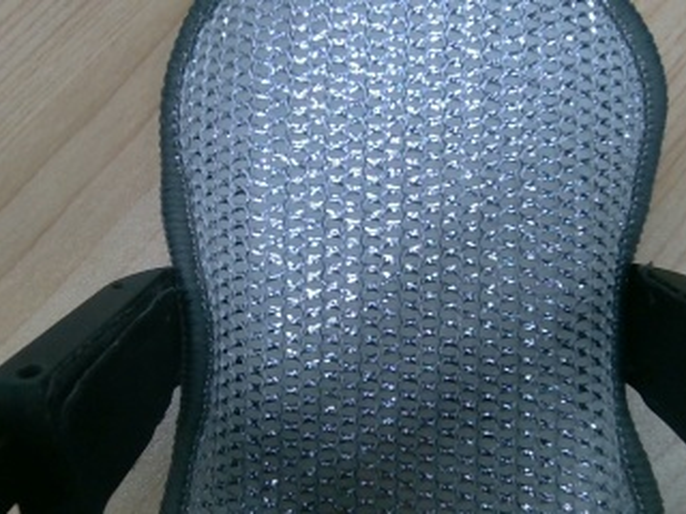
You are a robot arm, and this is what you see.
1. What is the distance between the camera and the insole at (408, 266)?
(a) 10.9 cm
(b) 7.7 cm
b
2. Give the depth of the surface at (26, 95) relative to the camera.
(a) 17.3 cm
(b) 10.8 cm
b
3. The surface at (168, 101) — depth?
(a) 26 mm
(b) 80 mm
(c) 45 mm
b
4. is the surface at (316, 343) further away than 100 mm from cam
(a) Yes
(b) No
b
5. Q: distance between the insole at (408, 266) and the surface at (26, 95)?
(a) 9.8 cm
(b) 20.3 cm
a
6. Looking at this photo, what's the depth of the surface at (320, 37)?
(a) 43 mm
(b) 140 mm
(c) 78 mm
c
